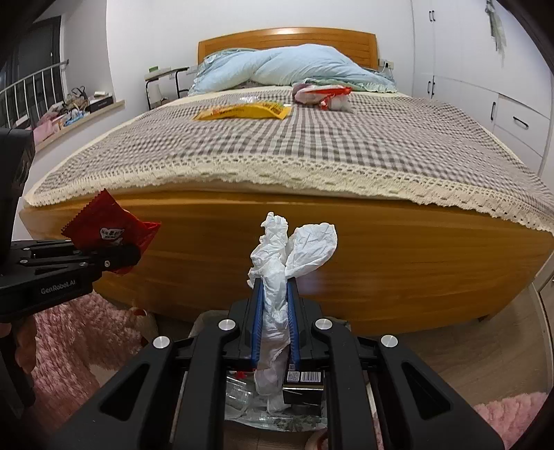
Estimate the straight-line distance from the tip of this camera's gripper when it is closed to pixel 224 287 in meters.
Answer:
0.19

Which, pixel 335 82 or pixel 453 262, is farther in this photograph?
pixel 335 82

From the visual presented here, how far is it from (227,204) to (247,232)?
3.7 centimetres

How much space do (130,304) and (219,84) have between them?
1486mm

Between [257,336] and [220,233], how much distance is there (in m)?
0.17

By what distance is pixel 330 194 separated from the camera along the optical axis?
0.19 metres

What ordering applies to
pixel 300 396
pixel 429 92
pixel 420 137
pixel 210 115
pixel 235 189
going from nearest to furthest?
pixel 235 189, pixel 300 396, pixel 420 137, pixel 210 115, pixel 429 92

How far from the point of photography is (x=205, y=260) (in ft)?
0.86

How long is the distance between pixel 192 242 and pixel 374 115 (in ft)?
1.48

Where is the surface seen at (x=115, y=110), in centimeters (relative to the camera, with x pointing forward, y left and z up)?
(127.9, 143.2, 106.9)

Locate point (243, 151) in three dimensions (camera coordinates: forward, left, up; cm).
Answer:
(21.0, 3.3, 8.1)

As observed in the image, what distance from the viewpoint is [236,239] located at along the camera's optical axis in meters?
0.23

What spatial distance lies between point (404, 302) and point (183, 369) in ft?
1.09

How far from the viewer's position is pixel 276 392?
0.29 m

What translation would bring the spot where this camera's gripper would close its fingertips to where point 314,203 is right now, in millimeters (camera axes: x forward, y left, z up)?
(64, -34, 61)

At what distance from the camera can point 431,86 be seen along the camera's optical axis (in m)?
1.14

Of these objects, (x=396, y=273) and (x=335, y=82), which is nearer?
(x=396, y=273)

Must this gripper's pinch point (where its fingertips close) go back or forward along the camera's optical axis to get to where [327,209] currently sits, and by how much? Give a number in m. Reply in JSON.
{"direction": "forward", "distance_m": 0.064}

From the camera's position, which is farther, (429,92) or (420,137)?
(429,92)

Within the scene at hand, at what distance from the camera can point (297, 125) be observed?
0.28 metres

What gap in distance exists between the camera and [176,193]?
223mm

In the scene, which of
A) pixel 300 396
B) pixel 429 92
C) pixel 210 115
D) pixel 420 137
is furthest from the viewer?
pixel 429 92

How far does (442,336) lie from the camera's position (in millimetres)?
405

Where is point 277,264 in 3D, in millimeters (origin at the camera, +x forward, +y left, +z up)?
(114, -1, -19)

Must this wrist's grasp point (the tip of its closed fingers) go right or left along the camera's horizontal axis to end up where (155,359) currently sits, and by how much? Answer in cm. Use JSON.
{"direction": "left", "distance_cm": 4.2}

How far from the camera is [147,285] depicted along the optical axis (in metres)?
0.35

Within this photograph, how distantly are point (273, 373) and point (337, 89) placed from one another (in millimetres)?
577
